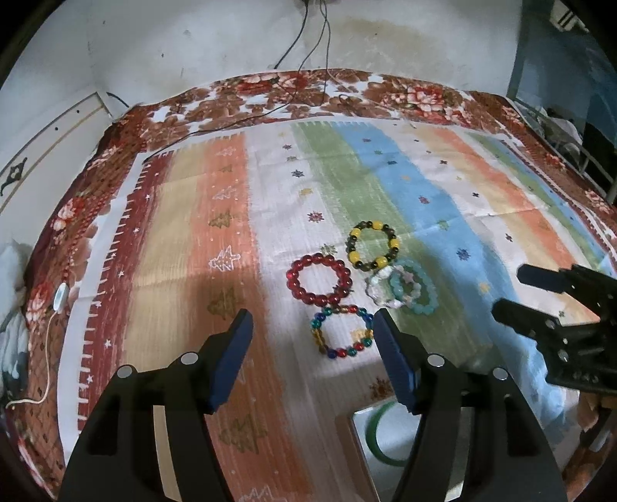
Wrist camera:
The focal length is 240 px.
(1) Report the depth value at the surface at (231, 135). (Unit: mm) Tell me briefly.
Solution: 509 mm from the camera.
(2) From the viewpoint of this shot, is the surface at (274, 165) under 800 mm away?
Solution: yes
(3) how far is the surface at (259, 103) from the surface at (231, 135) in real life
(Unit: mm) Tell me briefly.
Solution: Close to 231 mm.
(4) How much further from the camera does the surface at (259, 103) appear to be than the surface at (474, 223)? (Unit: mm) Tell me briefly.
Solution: Approximately 298 mm.
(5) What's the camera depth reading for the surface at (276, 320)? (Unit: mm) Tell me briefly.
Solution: Estimated at 236 mm.
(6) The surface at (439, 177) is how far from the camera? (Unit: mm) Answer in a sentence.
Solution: It's roughly 417 mm from the lens.
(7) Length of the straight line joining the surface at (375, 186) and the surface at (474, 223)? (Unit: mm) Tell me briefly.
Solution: roughly 188 mm
